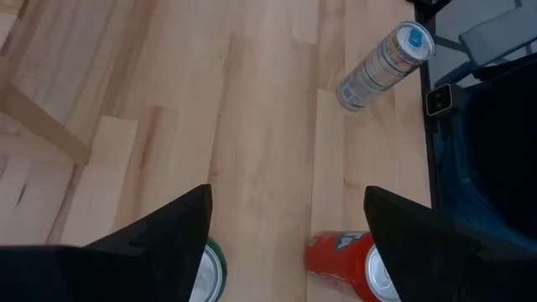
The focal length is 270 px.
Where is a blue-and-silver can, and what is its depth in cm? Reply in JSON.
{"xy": [405, 49], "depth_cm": 29.6}
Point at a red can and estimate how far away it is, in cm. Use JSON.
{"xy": [344, 261], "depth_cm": 25.2}
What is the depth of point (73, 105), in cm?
31.4
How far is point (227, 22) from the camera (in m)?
0.403
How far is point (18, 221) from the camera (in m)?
0.271
